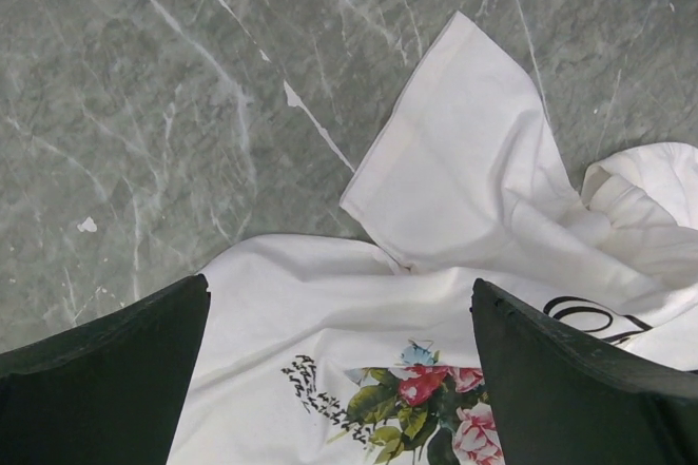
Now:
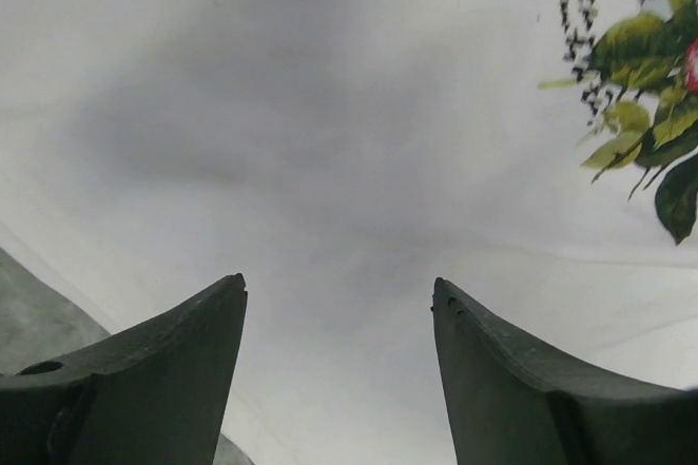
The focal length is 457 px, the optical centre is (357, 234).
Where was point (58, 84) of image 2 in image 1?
out of view
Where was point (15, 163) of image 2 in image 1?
out of view
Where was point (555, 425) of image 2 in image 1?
on the gripper
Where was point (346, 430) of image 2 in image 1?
out of view
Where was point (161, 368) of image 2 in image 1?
on the gripper
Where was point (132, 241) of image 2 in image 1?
out of view
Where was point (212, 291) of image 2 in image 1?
on the gripper
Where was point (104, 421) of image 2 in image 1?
on the gripper
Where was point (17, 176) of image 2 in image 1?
out of view
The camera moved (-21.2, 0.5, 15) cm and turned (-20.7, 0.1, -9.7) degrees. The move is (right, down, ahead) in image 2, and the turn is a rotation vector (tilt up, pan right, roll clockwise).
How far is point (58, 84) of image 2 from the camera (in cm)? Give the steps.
Same point in image 1: out of view, so can't triangulate
Depth by eye ≈ 16.8 cm
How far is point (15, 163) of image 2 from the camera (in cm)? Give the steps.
Same point in image 1: out of view, so can't triangulate
Depth by eye ≈ 17.6 cm
